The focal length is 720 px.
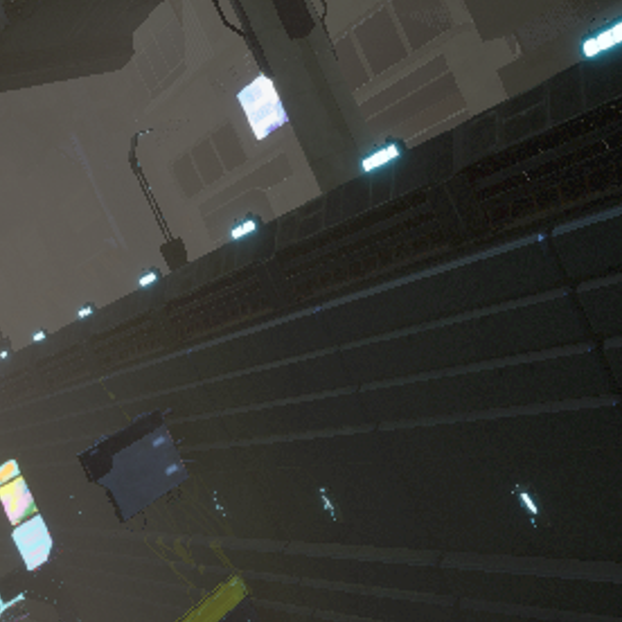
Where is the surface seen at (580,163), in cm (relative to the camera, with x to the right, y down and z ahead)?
(411, -226, 1041)

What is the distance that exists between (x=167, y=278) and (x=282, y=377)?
6.16 meters

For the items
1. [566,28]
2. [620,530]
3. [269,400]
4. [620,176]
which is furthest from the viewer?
[566,28]

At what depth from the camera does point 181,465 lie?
22.3 m

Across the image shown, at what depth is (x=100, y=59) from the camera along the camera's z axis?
26.7 meters

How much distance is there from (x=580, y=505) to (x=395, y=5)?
2289 cm

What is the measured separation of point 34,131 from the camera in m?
51.7

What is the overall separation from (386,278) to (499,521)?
5.20 metres

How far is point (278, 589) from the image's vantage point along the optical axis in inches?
867

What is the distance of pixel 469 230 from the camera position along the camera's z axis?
12452 mm

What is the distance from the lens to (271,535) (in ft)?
70.6

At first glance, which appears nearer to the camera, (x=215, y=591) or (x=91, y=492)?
(x=215, y=591)

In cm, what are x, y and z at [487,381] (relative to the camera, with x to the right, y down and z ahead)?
(319, 119, 1292)

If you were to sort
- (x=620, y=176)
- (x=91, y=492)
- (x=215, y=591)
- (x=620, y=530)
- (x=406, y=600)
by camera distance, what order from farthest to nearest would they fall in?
(x=91, y=492) > (x=215, y=591) > (x=406, y=600) > (x=620, y=530) > (x=620, y=176)

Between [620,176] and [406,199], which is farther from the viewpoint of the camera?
[406,199]

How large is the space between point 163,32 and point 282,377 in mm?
31323

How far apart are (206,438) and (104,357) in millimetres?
6311

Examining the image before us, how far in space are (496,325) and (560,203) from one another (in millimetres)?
2410

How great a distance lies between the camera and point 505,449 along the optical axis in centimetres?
1329

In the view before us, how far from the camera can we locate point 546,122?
10.7 m

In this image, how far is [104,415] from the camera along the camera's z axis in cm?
2645

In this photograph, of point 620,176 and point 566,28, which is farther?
point 566,28

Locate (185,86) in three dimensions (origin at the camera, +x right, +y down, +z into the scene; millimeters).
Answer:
(-7070, -13024, 40694)
